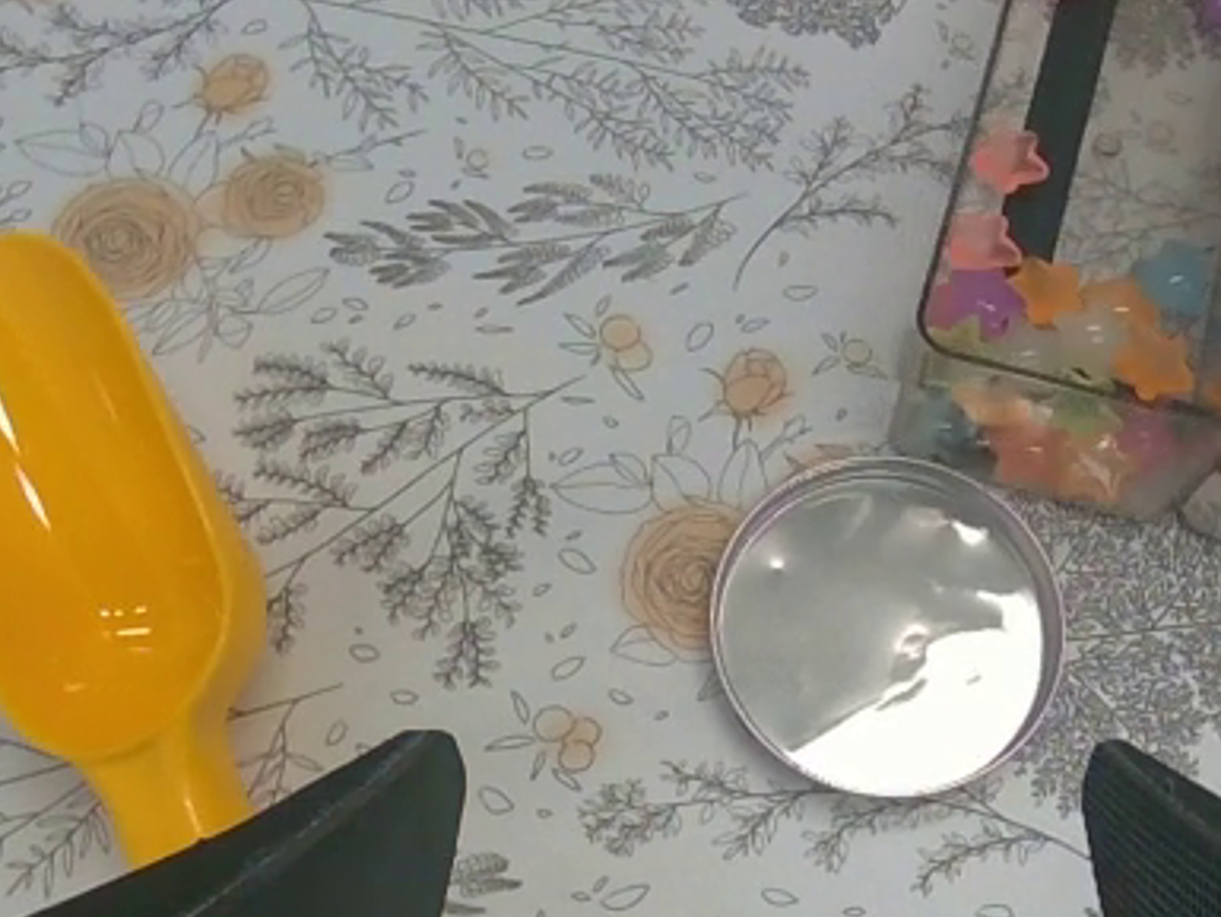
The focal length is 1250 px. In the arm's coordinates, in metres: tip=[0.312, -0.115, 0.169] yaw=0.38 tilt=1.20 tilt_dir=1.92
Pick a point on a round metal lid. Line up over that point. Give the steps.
Round metal lid: at (886, 601)
Going straight down, the gripper lands at: (716, 896)
Offset right in the image ~ 0.041 m
Offset up in the image ~ 0.073 m
Image right, in the arm's axes = (cos(yaw), sin(yaw)) = (cos(0.38), sin(0.38)) = (0.929, 0.371)
Image up, in the arm's axes = (-sin(yaw), cos(yaw)) = (-0.371, 0.929)
Move = offset right * image right + offset up * image up = 0.041 * (0.929, 0.371) + 0.073 * (-0.371, 0.929) = (0.011, 0.083) m
Goal = tip + move = (0.312, -0.115) + (0.011, 0.083) = (0.323, -0.032) m
Distance to move = sqrt(0.011**2 + 0.083**2) = 0.084 m
Already lined up (within 0.02 m)? 0.084 >= 0.02, so no
